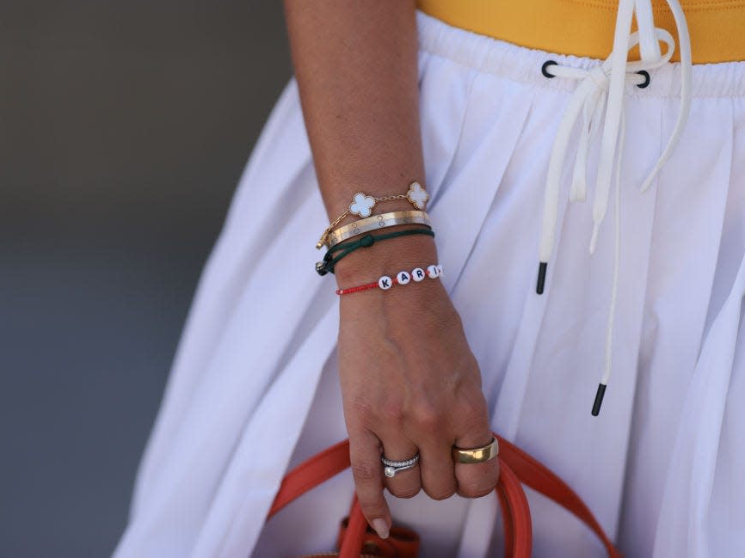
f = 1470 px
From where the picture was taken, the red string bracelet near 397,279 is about 77.1 cm away.
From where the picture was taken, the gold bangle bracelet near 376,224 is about 77.9 cm away.
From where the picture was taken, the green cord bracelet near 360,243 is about 77.5 cm away.
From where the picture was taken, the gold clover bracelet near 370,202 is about 78.5 cm away.
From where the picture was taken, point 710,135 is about 79.5 cm away.
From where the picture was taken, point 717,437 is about 74.6 cm away.
